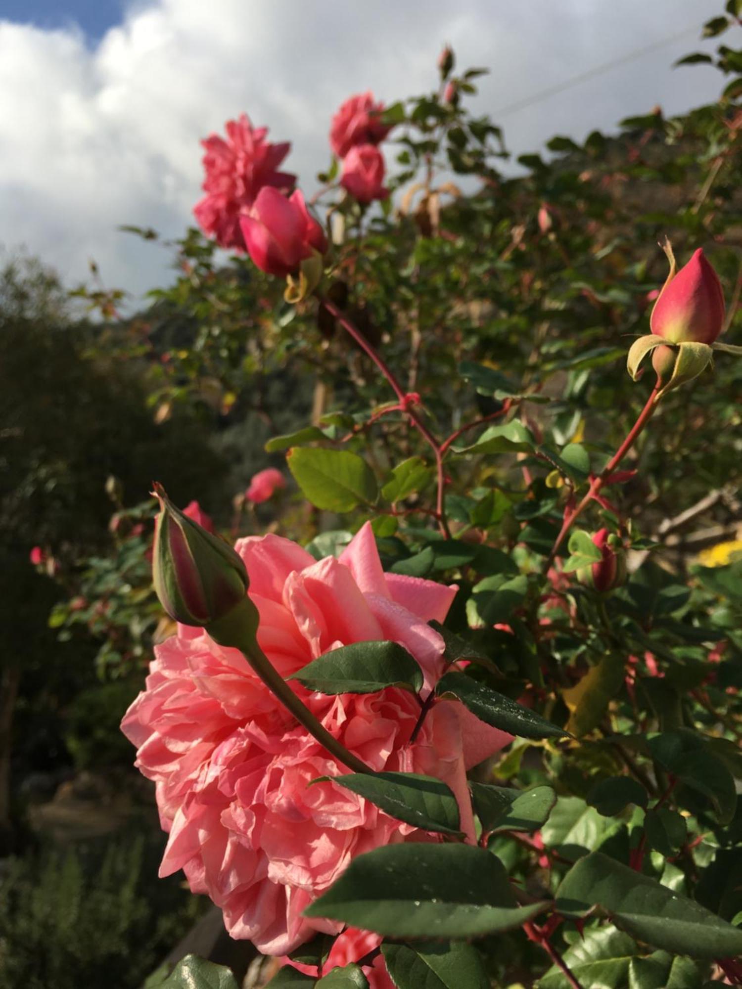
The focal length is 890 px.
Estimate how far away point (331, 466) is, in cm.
29.7
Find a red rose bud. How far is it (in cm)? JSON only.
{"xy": [194, 568], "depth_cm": 18.9}
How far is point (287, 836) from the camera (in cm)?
21.5
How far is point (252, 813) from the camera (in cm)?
21.7
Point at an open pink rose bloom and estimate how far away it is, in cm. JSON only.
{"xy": [276, 756], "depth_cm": 21.8}
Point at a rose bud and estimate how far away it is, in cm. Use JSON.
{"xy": [681, 324], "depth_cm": 22.1}
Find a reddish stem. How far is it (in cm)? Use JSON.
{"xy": [402, 403], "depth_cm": 31.0}
